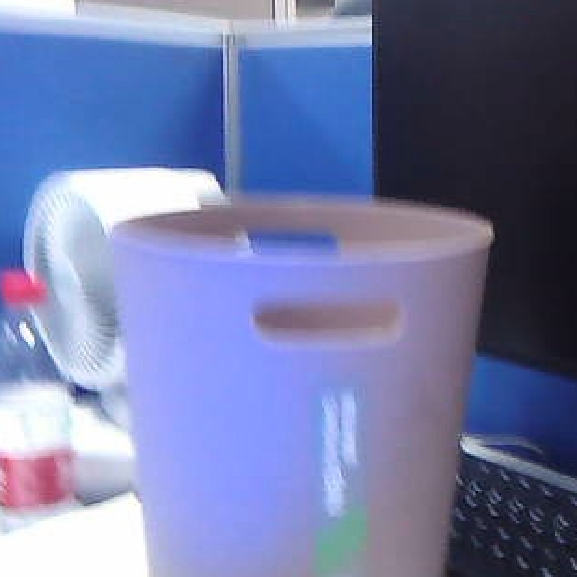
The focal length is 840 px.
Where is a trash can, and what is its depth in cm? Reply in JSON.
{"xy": [300, 332], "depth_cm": 36.4}
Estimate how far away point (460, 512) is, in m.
0.613
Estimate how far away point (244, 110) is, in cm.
99.0
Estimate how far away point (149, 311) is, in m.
0.380
